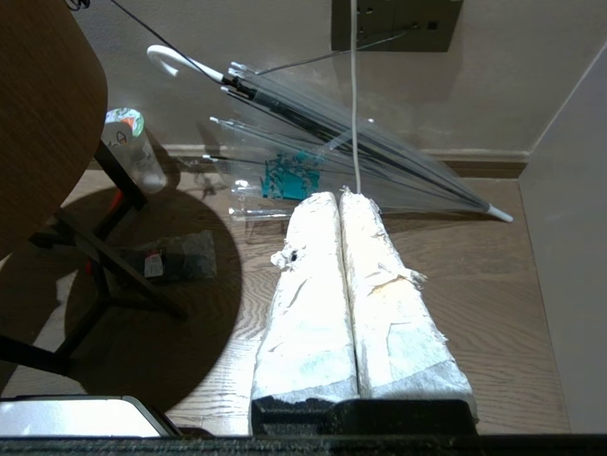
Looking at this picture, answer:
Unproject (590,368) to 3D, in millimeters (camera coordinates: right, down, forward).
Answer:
(417, 203, 583)

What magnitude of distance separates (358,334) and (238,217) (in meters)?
0.79

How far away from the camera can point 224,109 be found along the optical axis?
0.75 metres

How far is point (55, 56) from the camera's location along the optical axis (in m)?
0.34

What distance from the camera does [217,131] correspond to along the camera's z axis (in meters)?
0.81

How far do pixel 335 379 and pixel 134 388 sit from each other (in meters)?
0.76

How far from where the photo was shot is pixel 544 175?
29.01 inches

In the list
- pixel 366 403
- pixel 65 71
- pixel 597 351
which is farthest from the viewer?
pixel 597 351

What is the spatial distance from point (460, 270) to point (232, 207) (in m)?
0.47

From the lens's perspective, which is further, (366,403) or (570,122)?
(570,122)

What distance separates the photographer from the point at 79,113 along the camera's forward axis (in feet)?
1.22

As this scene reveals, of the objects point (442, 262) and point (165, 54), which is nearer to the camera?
point (165, 54)

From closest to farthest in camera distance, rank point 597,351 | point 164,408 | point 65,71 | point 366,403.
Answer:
point 366,403 < point 65,71 < point 597,351 < point 164,408

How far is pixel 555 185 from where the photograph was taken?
0.70 meters

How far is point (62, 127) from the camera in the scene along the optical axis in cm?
35.1

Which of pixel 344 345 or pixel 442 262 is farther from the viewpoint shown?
pixel 442 262

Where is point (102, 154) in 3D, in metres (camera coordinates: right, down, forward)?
(-0.363, -0.133, 0.734)

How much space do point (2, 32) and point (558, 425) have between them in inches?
33.42

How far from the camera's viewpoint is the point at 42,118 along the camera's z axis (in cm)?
32.7

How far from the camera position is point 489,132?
75.8cm

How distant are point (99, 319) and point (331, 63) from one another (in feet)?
2.05

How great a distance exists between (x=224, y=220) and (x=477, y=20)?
569 mm

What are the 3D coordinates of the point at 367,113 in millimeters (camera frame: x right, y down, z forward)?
(116, -205, 735)
